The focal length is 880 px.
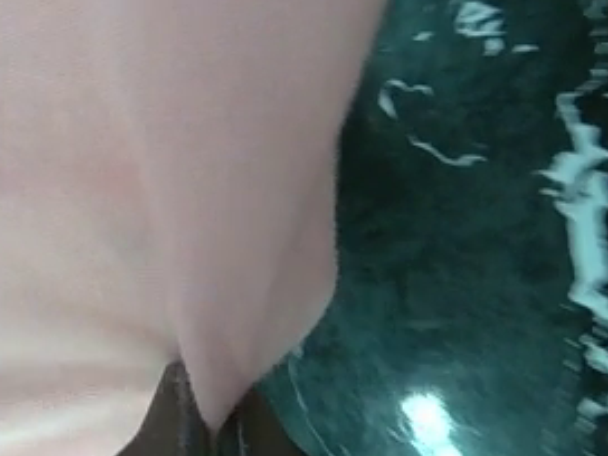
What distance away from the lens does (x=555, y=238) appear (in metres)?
0.170

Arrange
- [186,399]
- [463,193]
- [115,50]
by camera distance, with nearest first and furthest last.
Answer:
1. [186,399]
2. [115,50]
3. [463,193]

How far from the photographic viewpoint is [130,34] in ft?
0.465

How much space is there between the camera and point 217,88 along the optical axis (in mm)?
147

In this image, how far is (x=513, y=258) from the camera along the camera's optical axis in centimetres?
17.2

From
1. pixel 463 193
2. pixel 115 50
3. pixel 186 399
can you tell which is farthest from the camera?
pixel 463 193

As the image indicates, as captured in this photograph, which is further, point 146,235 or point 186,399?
point 146,235

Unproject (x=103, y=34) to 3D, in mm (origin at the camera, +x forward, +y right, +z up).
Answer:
(142, -33, 31)

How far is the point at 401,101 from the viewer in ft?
0.505

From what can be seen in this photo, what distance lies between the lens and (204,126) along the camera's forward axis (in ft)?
0.490

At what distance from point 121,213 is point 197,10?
1.55 inches

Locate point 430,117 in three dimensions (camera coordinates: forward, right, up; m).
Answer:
(0.156, 0.022, 0.019)

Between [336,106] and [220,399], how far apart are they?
2.22 inches

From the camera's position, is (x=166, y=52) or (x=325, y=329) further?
(x=325, y=329)

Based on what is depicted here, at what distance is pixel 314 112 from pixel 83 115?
0.129 ft

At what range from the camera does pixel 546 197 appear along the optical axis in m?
0.166

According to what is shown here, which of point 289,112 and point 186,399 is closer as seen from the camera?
point 186,399

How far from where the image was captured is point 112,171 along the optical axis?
6.04 inches

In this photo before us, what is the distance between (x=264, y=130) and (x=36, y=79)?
1.55 inches

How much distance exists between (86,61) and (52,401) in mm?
69

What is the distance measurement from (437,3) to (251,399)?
0.071 m

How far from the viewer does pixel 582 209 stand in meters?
0.168

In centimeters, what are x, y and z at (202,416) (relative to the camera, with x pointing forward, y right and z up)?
(11.6, -1.4, -2.5)
